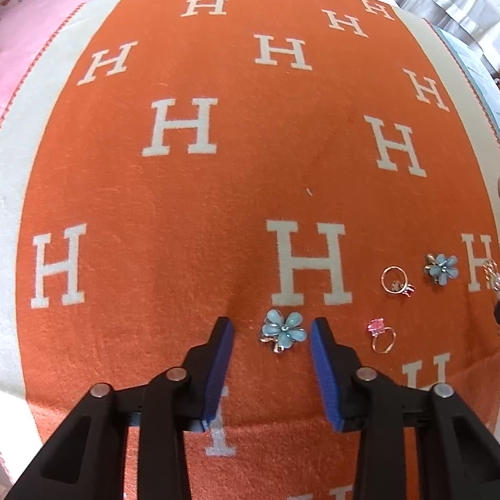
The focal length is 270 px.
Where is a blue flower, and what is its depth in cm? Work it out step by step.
Location: (283, 328)
Opposite edges: (281, 352), (285, 317)
Apparent span = sqrt((285 - 281)^2 + (352 - 317)^2) = 35 px
True span ≈ 1.9 cm
Distance = focal length * true span / apparent span = 270 * 1.9 / 35 = 14.7 cm
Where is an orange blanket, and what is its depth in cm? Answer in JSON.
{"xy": [194, 189], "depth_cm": 14.4}
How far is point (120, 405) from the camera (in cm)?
6.4
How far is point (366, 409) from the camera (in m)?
0.068
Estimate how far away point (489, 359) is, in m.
0.167
